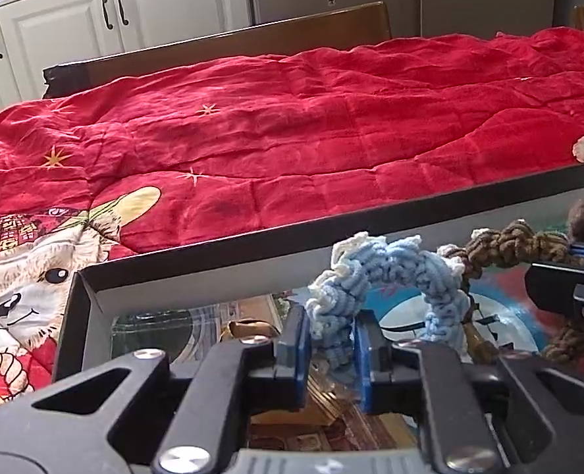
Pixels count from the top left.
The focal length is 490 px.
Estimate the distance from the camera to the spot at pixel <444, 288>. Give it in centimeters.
About 15.3 centimetres.
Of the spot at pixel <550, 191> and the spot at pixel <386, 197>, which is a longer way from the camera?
The spot at pixel <386, 197>.
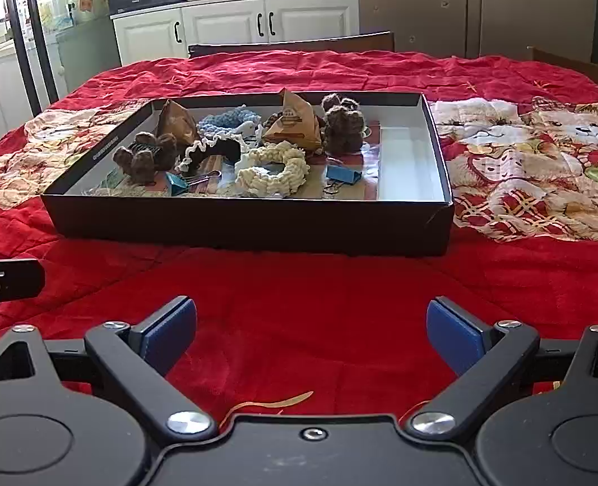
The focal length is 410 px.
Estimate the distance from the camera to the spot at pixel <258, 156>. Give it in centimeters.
About 35.7 centimetres.
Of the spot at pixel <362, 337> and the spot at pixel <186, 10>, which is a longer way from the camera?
The spot at pixel <186, 10>.
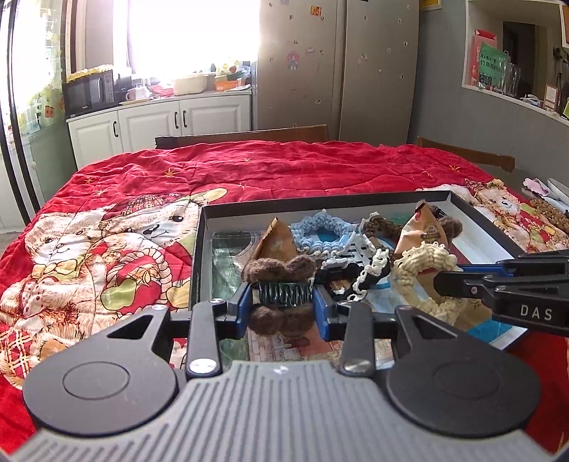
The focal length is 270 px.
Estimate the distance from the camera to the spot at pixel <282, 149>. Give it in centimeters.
About 49.9 centimetres.
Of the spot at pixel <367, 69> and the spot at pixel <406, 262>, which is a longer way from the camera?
The spot at pixel <367, 69>.
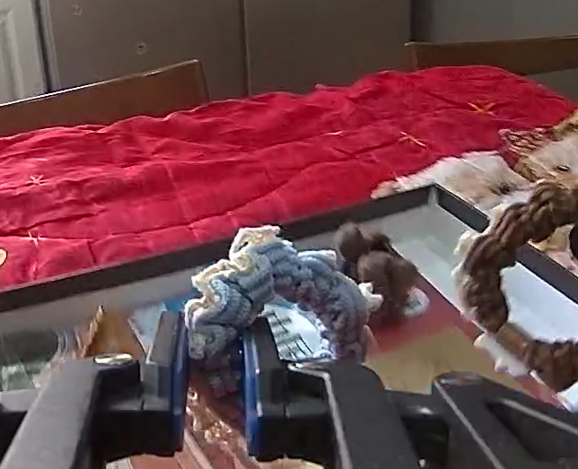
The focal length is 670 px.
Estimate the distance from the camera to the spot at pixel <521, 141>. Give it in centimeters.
About 60.9 centimetres.
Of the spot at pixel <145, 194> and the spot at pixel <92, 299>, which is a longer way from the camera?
The spot at pixel <145, 194>.
